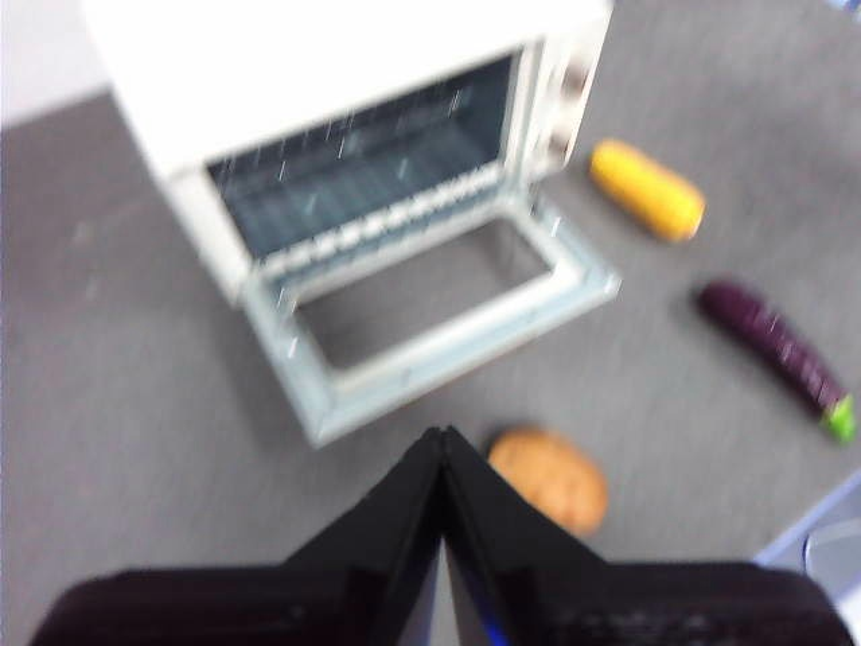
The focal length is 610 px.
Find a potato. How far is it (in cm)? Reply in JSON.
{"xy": [550, 477], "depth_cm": 45.5}
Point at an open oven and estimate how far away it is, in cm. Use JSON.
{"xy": [338, 81], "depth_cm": 42.5}
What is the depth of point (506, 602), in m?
0.07
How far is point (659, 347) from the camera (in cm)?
55.7
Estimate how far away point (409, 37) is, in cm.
44.7
